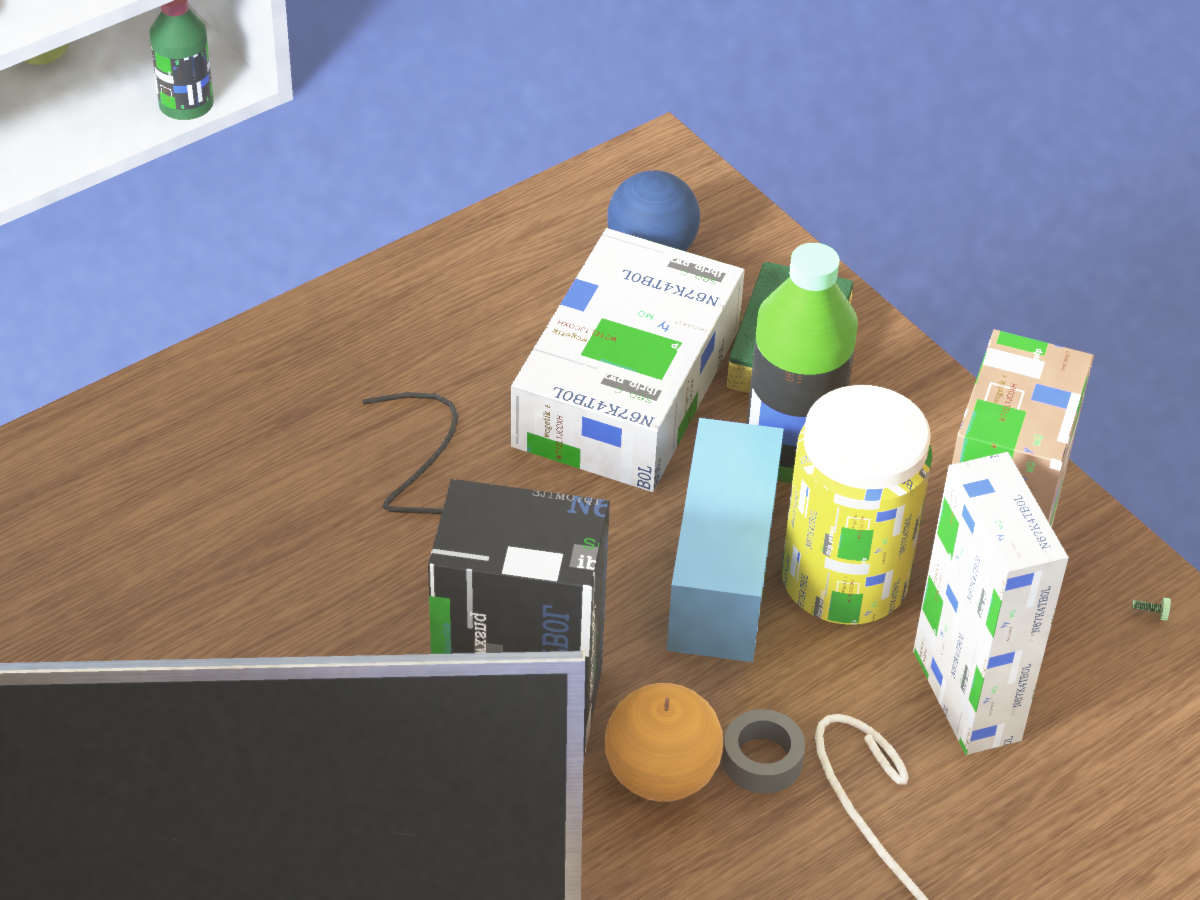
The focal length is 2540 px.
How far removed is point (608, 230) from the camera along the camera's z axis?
1.77 metres

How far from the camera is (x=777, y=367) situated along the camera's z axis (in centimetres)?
162.3

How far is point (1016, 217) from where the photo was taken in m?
2.79

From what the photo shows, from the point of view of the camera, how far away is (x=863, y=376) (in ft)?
5.79

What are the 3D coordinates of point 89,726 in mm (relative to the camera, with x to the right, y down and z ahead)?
(-266, 144, 1323)

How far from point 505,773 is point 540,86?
1.66 metres

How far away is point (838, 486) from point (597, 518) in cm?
16.0

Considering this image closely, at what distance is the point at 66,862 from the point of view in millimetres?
1378

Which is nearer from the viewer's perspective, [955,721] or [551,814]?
[551,814]

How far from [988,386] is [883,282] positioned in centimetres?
119.1

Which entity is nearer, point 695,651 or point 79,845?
point 79,845

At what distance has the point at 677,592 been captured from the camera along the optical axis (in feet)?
5.10

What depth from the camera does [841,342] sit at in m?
1.61

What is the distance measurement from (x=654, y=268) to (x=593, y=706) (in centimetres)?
34.1

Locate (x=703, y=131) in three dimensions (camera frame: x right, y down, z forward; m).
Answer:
(0.117, -0.360, 2.869)

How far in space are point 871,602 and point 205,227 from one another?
4.372 feet

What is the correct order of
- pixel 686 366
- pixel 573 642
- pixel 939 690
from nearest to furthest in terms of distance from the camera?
pixel 573 642 → pixel 939 690 → pixel 686 366

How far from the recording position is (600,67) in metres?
2.94

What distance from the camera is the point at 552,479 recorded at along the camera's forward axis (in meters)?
1.69

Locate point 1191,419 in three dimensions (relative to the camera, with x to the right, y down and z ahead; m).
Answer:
(0.602, -0.031, 2.587)

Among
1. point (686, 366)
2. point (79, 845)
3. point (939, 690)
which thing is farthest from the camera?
point (686, 366)

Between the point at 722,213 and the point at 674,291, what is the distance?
0.538 ft

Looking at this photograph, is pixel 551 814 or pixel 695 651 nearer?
pixel 551 814
